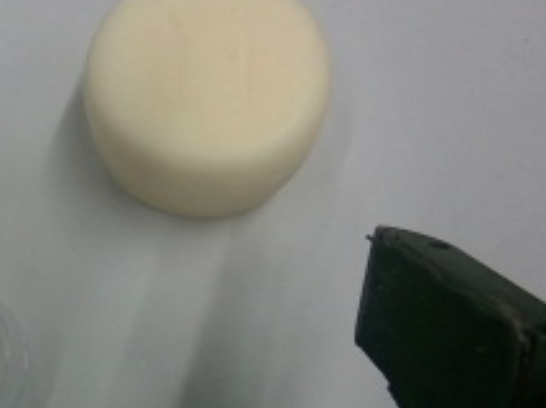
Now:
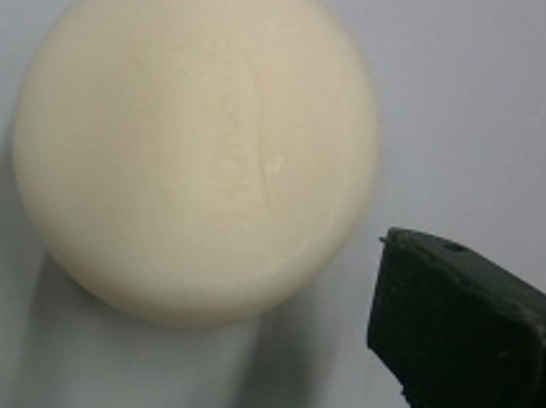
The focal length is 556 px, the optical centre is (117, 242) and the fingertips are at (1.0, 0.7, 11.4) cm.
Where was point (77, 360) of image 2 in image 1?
[105, 255]
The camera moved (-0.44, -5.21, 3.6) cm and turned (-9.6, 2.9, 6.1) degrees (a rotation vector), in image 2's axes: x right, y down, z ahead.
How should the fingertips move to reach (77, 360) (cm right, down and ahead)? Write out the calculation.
Same point in image 1: (105, 255)
Lens distortion: small
With the camera's turn undone = (105, 255) rotated by (9.6, -2.9, -6.1) degrees = (73, 164)
Parallax in y = 164 - 360 = -196 px
Pixels from centre = 164 - 242 = -78 px
Depth = (focal length * move down - pixels from centre * move ahead) / parallax = (556 * (-5.21) - (-78) * 3.6) / (-196) = (-2896.76 - (-280.8)) / (-196) = -2615.96 / (-196) = 13.3 cm
Right of the camera = (x - centre x) * depth / focal length = (77 - 117) * 13.3 / 556 = -1.0 cm
Down from the camera = (y - centre y) * depth / focal length = (360 - 242) * 13.3 / 556 = 2.8 cm
From the fingertips = (right, down, depth) - fingertips = (-1.0, 2.8, 13.3) - (1.0, 0.7, 11.4) = (-2.0, 2.1, 1.9) cm
Between the fingers? no
